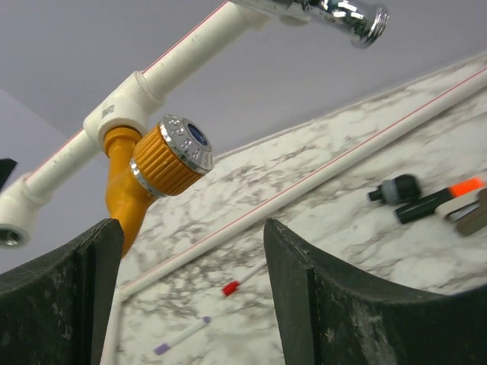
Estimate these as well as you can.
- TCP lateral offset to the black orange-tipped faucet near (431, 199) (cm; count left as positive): -30.7
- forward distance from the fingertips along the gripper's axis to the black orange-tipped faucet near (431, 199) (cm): 18.1
